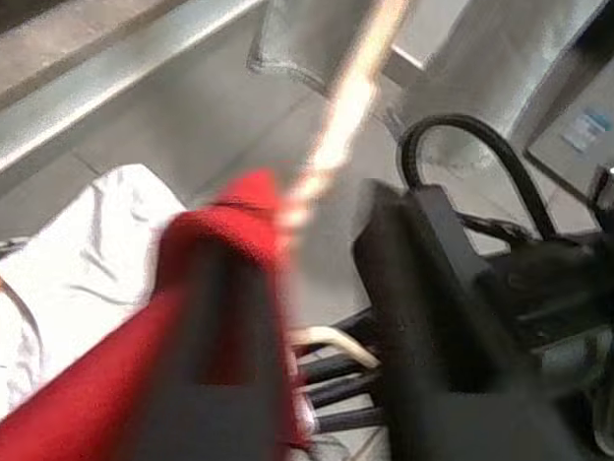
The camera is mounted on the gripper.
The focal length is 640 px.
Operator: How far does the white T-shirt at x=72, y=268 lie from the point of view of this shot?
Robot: 70 cm
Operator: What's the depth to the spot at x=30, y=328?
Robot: 69 cm
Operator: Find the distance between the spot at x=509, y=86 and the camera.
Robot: 75 cm
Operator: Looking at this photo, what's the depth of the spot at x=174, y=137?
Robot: 133 cm
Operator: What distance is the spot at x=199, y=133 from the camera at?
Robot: 135 cm
